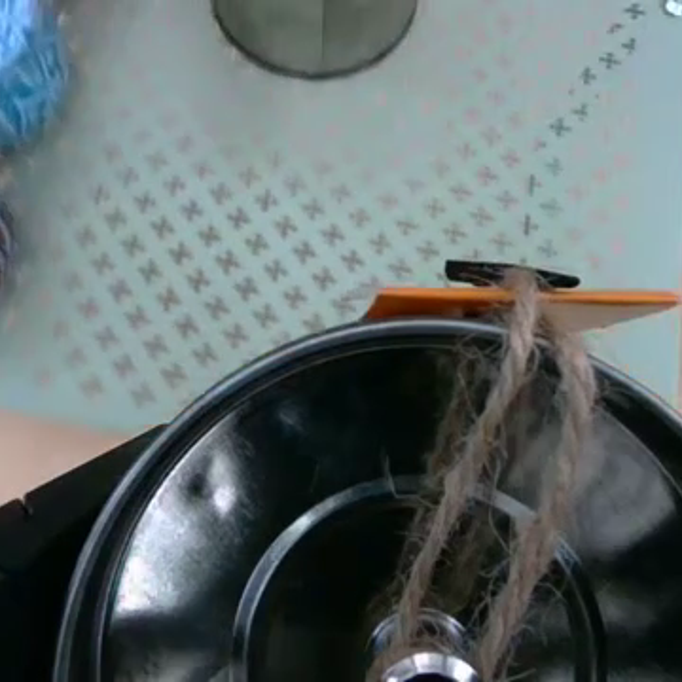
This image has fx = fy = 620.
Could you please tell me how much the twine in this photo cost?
I'm sorry, but the photo doesn't show what the twine cost.
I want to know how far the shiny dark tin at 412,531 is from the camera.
roughly 7.3cm
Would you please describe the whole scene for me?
A shiny black round object with a metal rim fills the lower part of the view, with brown twine running from its centre past the rim. Beyond it are an orange item with a black piece beside it, a greyish rounded object and something blue at the left edge. They are seen against a pale green patterned surface.
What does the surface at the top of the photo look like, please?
Pale green with small cross-shaped marks
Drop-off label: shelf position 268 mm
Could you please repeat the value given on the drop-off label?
268 mm
